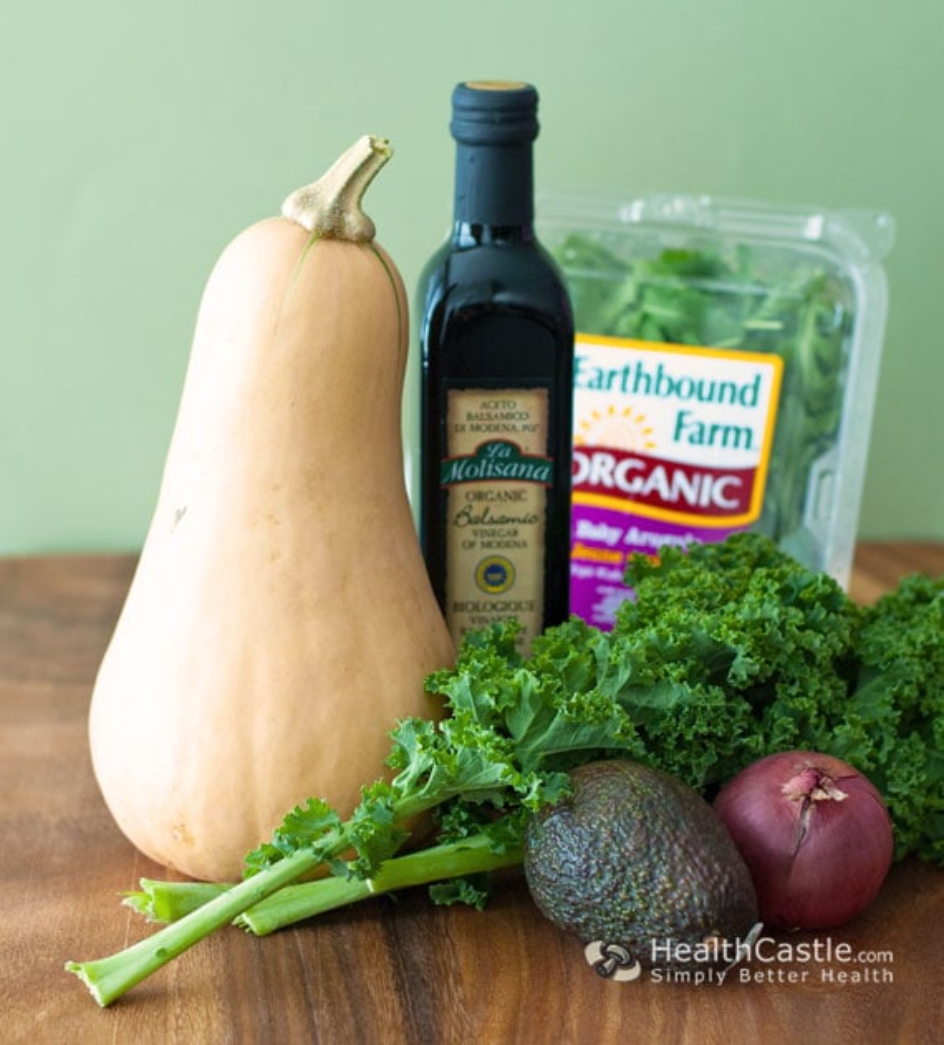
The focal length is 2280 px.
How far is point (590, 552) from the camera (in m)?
1.109
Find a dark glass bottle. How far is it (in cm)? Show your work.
Location: (494, 381)
Edge pixels: (489, 83), (524, 645)
Apparent size = √((524 - 489)² + (645 - 83)²) = 563 px
True size ≈ 22.4 cm
Distance from the camera = focal length × true size / apparent size = 2280 × 22.4 / 563 = 90.7 cm
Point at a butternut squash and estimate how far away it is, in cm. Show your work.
Location: (274, 550)
Edge pixels: (214, 878), (358, 143)
Apparent size = √((358 - 214)² + (878 - 143)²) = 749 px
True size ≈ 27.4 cm
Distance from the camera = focal length × true size / apparent size = 2280 × 27.4 / 749 = 83.4 cm
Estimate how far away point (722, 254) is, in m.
1.107
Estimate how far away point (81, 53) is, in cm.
115.7
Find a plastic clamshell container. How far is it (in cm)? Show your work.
Location: (717, 376)
Edge pixels: (608, 625), (741, 204)
Apparent size = √((741 - 608)² + (625 - 204)²) = 442 px
True size ≈ 21.2 cm
Distance from the camera = focal length × true size / apparent size = 2280 × 21.2 / 442 = 109.4 cm
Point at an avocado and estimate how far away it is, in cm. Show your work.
Location: (640, 866)
Edge pixels: (542, 810), (749, 931)
Apparent size = √((749 - 542)² + (931 - 810)²) = 240 px
True size ≈ 8.2 cm
Distance from the camera = focal length × true size / apparent size = 2280 × 8.2 / 240 = 77.9 cm
